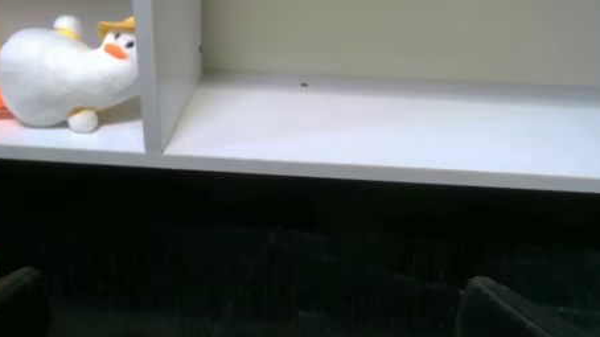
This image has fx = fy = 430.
Q: Seen from the camera, which is farther off, the surface at (357, 279) or the surface at (554, 209)?
A: The surface at (554, 209).
Q: Which is further off, the surface at (299, 77) or the surface at (457, 274)?
A: The surface at (299, 77).
Q: How far away from the viewer does the surface at (184, 16) sit?
A: 13.5 inches.
Q: Compute the depth of the surface at (279, 324) in camera coordinates.
A: 11.7 inches.
